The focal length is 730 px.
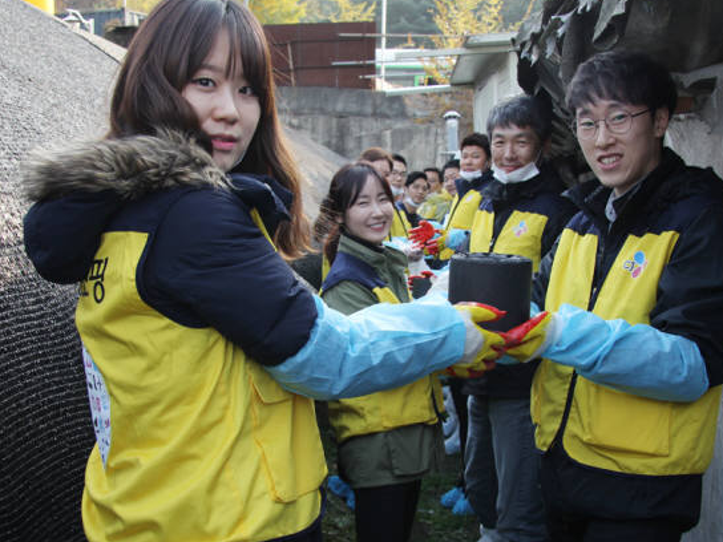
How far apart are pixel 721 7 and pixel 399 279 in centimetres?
159

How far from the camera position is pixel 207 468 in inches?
54.5

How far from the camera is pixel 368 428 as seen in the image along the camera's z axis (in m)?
2.69

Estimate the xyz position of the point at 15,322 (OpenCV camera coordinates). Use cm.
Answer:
(-113, 17, 243)

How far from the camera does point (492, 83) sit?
12.0m

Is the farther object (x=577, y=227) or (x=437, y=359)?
(x=577, y=227)

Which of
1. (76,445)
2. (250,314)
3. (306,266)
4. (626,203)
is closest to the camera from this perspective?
(250,314)

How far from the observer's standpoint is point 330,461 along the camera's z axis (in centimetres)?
534

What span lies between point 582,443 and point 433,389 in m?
0.84

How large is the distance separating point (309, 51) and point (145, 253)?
70.1 feet

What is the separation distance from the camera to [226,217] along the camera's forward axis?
1.37 m

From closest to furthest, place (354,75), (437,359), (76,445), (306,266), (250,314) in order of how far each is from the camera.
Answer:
(250,314) < (437,359) < (76,445) < (306,266) < (354,75)

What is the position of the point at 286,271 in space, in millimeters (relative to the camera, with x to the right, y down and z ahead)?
(-147, 1, 1435)

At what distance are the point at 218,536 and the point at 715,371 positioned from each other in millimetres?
1298

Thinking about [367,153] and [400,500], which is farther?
[367,153]

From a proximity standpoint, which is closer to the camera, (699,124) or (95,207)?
(95,207)

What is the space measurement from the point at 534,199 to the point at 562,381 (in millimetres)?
1555

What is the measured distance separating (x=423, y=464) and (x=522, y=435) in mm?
550

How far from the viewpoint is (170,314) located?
1373 mm

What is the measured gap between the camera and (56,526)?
2.47 m

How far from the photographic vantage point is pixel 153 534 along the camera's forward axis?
1.42 m

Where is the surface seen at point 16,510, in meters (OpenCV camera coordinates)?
(-1.06, 0.74, 2.29)

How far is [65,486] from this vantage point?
2531 millimetres
